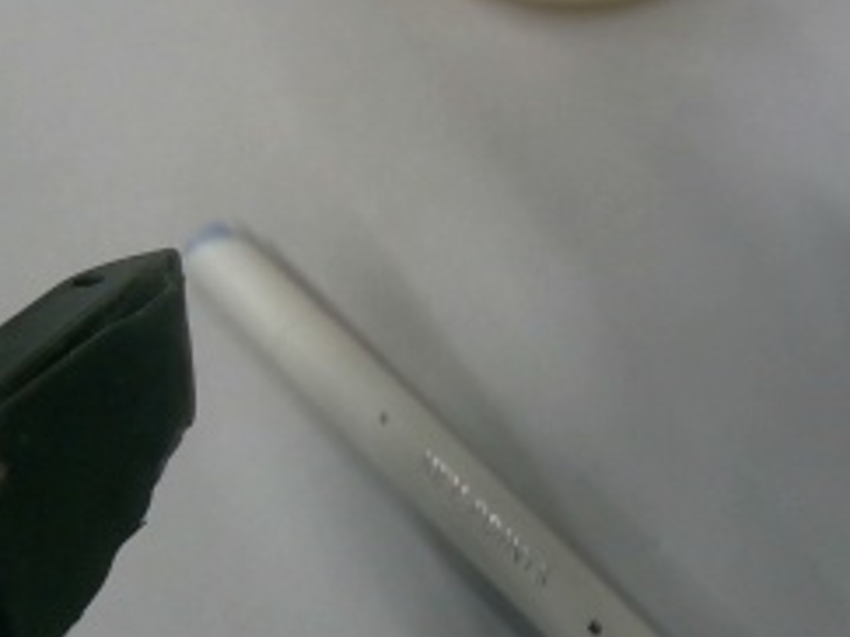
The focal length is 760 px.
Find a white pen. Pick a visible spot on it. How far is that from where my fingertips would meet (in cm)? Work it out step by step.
Where the fingertips would meet: pixel (541, 295), depth ≈ 11.2 cm
White pen: pixel (526, 561), depth ≈ 13.3 cm
Forward = object depth − fingertip depth = 13.3 − 11.2 = 2.1 cm
Right of the fingertips ≈ -0.1 cm
Down from the fingertips ≈ 4.8 cm
Total distance = √(forward² + right² + down²) = √(2.1² + (-0.1)² + 4.8²) = 5.2 cm
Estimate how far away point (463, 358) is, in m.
0.147
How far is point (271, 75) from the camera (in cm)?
17.0
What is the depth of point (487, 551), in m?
0.134
